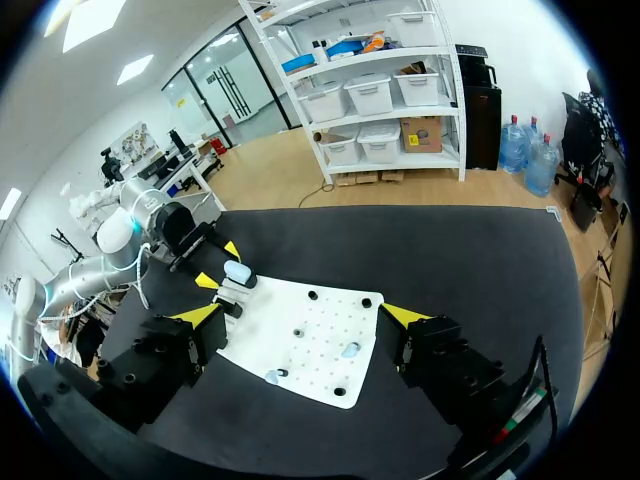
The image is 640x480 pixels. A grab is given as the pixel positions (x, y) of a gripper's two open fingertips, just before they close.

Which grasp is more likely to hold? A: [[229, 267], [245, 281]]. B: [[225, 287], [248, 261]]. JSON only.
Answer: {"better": "B", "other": "finger_hits_object"}

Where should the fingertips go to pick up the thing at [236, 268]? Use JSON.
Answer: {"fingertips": [[236, 289], [250, 266]]}

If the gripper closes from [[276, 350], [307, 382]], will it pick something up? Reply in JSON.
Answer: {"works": false, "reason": "misses"}

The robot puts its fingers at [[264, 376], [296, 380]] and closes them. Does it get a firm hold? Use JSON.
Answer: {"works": true}

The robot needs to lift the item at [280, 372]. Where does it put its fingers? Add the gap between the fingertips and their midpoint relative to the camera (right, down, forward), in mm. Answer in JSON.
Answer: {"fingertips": [[276, 391], [283, 361]], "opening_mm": 44, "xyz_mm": [-36, 184, 225]}

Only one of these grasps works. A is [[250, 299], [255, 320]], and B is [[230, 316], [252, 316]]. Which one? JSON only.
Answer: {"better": "B", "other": "slips"}

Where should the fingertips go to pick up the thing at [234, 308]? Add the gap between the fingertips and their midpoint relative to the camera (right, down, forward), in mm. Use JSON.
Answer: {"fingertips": [[232, 328], [251, 301]], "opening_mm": 54, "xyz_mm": [-106, 132, 312]}

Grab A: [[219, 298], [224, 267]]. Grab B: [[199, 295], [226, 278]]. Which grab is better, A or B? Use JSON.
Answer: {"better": "B", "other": "slips"}

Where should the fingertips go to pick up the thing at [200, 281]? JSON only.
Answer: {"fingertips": [[205, 297], [219, 277]]}

